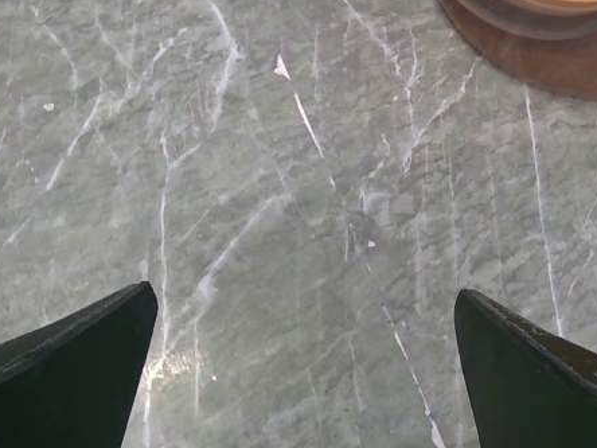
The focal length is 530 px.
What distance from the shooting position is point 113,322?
0.405 feet

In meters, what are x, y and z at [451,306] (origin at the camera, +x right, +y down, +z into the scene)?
(0.110, 0.059, 0.373)

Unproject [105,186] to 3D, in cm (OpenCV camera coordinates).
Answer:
(-13.6, -2.6, 37.8)

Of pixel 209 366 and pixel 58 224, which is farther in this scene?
pixel 58 224

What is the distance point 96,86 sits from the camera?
1.331 feet

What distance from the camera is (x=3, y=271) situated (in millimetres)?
350

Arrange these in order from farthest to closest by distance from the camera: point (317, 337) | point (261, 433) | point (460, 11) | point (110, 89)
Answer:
1. point (460, 11)
2. point (110, 89)
3. point (317, 337)
4. point (261, 433)

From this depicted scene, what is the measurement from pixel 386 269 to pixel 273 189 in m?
0.10

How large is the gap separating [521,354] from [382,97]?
35.8 cm

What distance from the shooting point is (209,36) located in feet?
1.42

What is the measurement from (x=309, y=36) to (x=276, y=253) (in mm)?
193

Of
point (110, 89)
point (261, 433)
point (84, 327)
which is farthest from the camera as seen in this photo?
point (110, 89)

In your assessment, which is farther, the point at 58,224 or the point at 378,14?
the point at 378,14

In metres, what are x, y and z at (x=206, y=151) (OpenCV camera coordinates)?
(-0.068, -0.054, 0.396)

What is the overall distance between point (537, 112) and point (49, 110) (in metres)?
0.39

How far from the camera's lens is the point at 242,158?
0.40m

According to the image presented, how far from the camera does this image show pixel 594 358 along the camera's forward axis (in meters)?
0.09

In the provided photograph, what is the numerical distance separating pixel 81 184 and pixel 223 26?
0.572 feet

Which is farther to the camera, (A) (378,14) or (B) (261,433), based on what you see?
(A) (378,14)

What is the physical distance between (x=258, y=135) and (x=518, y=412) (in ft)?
1.08

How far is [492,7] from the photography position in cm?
43.6

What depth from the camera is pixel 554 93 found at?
0.45m

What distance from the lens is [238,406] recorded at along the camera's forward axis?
0.33m
